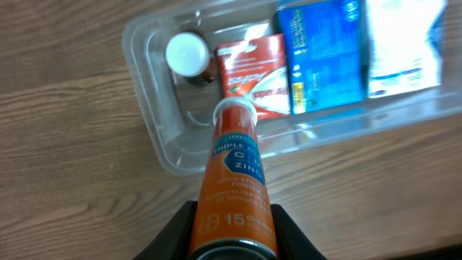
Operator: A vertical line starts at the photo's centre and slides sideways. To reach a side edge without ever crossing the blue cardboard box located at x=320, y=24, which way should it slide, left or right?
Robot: left
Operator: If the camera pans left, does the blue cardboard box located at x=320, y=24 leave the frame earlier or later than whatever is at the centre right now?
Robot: earlier
